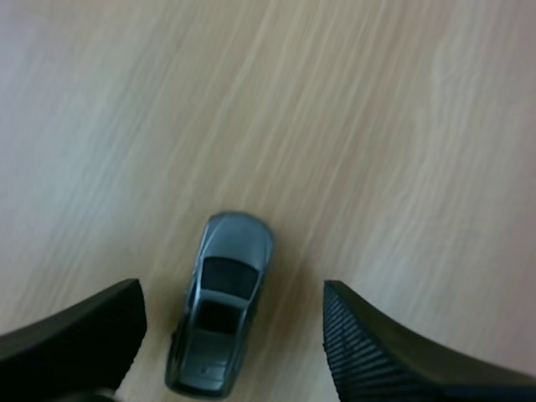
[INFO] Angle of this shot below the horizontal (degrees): 85
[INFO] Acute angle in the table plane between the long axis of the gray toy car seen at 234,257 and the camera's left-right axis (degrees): 75
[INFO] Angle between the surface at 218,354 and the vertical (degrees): 86
